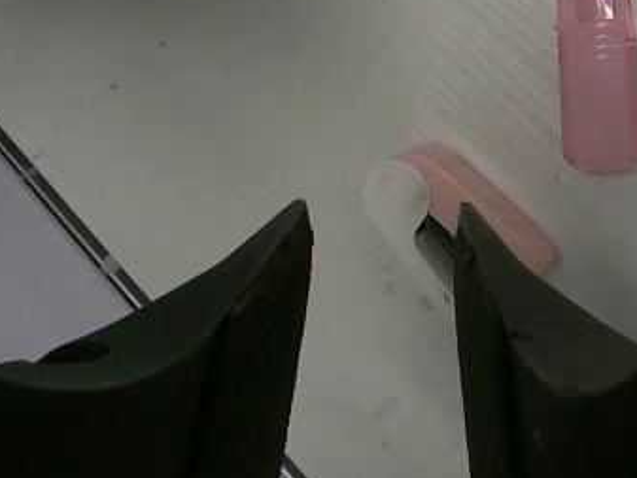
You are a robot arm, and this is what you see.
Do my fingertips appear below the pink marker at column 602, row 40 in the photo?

Yes

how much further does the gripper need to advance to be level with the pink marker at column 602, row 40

9.2 cm

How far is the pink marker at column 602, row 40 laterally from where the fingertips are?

Right 6.6 cm

